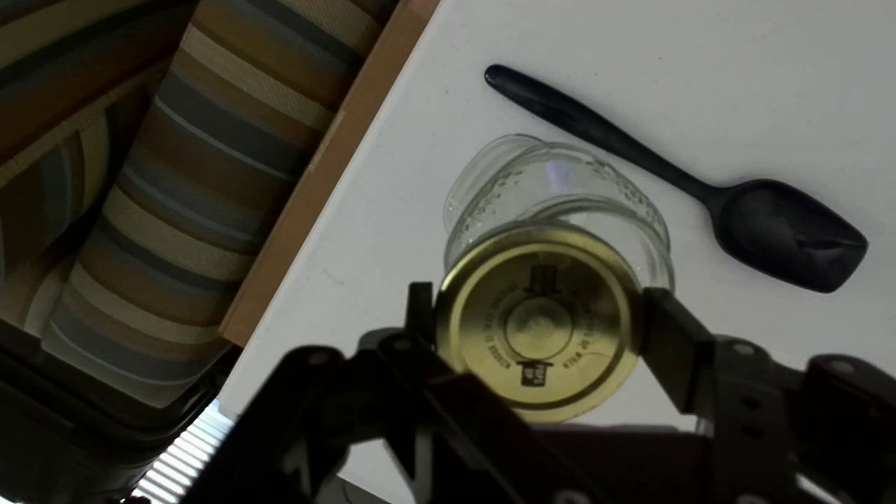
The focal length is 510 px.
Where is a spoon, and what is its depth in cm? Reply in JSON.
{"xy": [731, 206], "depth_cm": 31.9}
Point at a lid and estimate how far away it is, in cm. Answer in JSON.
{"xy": [539, 328], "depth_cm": 15.4}
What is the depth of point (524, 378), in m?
0.16
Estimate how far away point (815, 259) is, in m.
0.31
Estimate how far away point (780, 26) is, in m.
0.30
